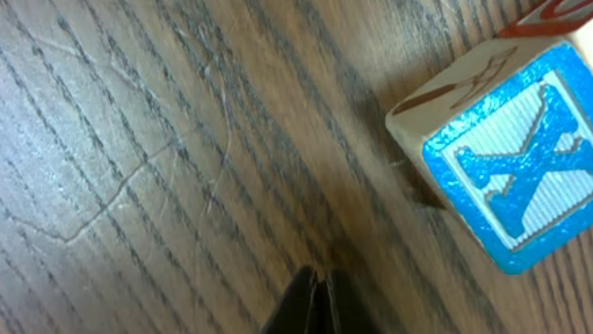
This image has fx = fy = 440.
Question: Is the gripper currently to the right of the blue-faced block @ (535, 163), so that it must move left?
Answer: No

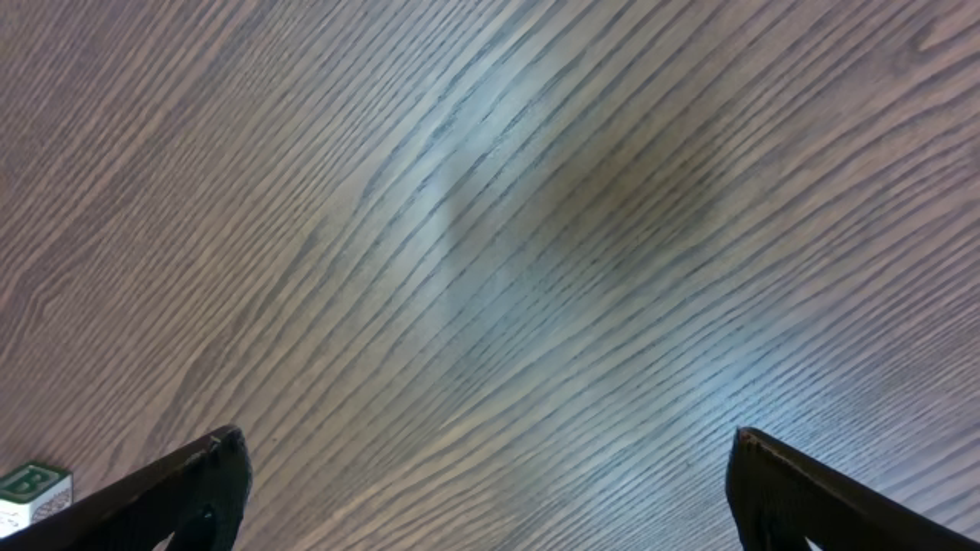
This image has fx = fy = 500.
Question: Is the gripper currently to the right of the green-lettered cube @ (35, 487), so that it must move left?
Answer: Yes

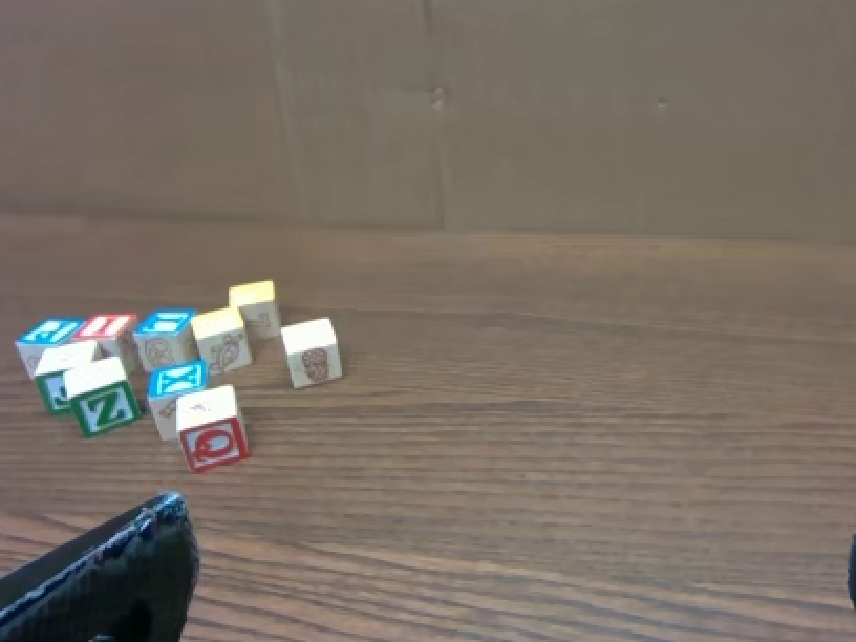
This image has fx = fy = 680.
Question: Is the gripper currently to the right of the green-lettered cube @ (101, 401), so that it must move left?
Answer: Yes

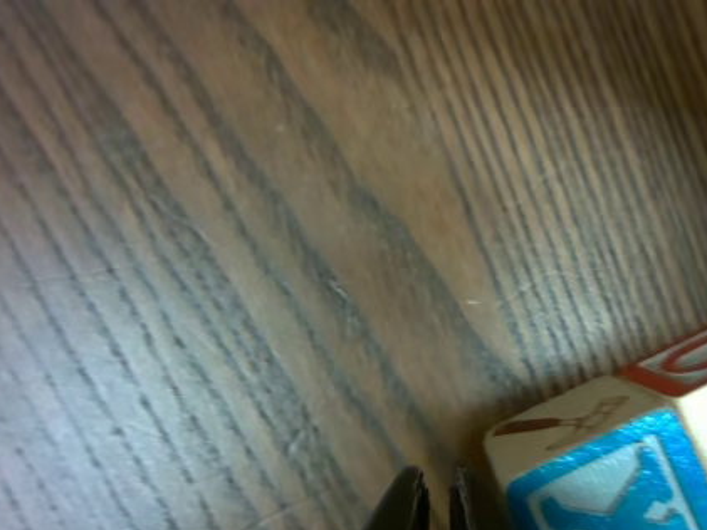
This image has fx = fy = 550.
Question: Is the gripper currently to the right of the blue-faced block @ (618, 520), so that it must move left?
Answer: No

